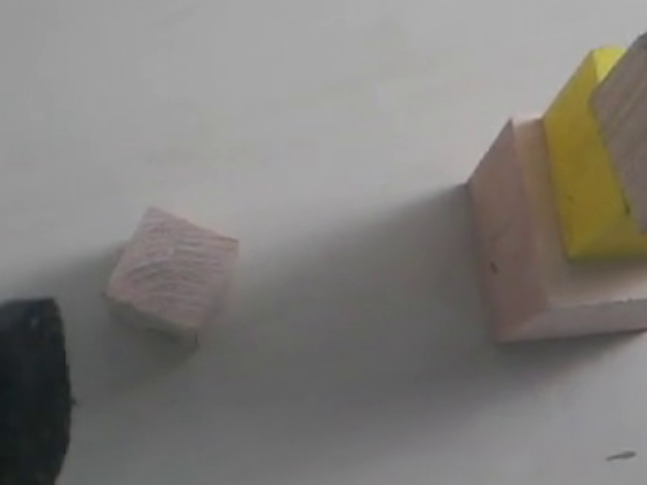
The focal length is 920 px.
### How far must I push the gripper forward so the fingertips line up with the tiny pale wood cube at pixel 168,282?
Close to 211 mm.

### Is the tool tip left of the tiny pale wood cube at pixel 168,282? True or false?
False

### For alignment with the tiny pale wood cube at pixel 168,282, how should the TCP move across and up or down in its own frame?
Move 103 mm to the left and 108 mm down.

